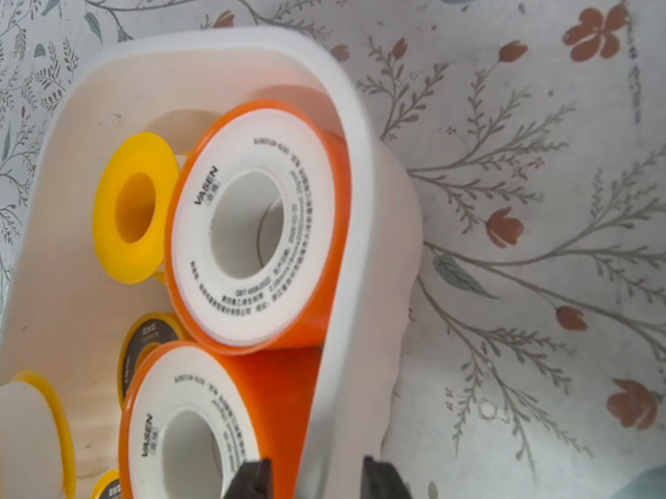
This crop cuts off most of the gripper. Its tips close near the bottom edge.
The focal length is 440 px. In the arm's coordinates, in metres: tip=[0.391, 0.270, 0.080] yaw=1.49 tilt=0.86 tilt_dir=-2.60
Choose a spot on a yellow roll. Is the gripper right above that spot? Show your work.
Yellow roll: at (144, 172)
Where the gripper would land: (316, 489)
Offset right in the picture: about -0.096 m
Offset up in the picture: about 0.092 m
Picture right, in the arm's axes = (cos(yaw), sin(yaw)) = (cos(1.49), sin(1.49)) = (0.081, 0.997)
Picture up, in the arm's axes = (-sin(yaw), cos(yaw)) = (-0.997, 0.081)
Move = offset right * picture right + offset up * picture up = -0.096 * (0.081, 0.997) + 0.092 * (-0.997, 0.081) = (-0.100, -0.088) m
Target = tip + move = (0.391, 0.270) + (-0.100, -0.088) = (0.291, 0.182) m
Distance to move = sqrt((-0.100)^2 + (-0.088)^2) = 0.133 m
Lined up (within 0.02 m)? 0.133 >= 0.02, so no
